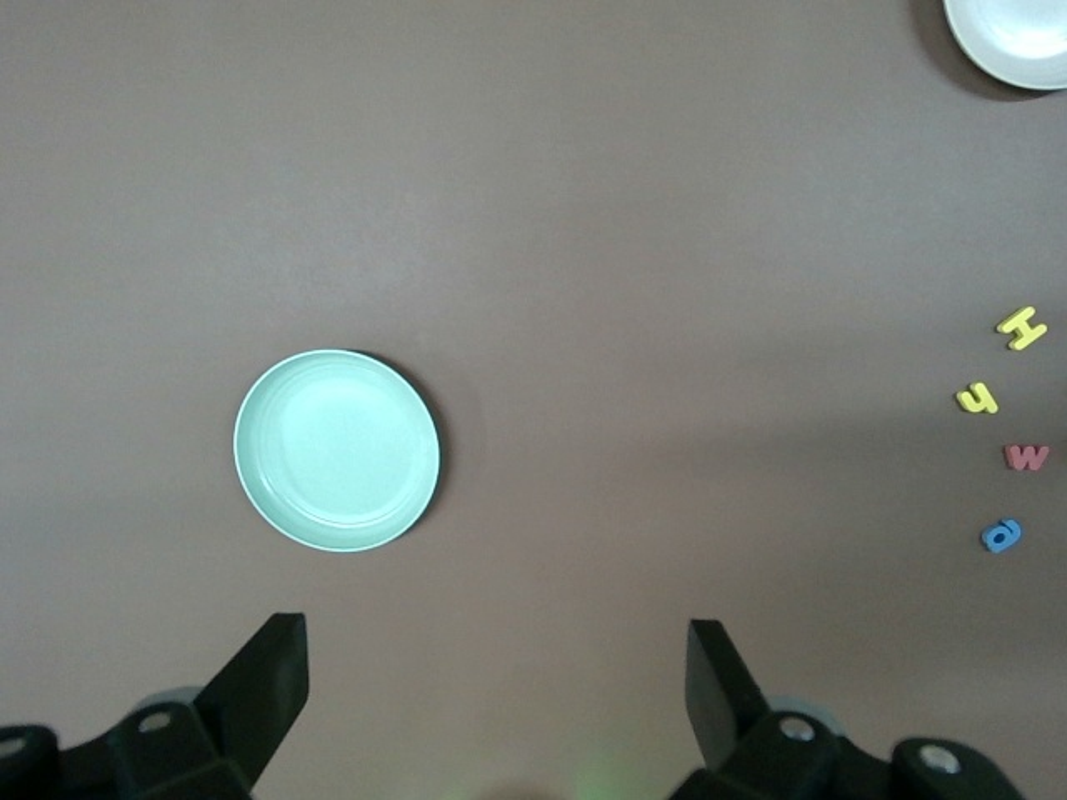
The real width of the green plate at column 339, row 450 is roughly 0.201 m.
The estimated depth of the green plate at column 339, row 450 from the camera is 0.637 m.
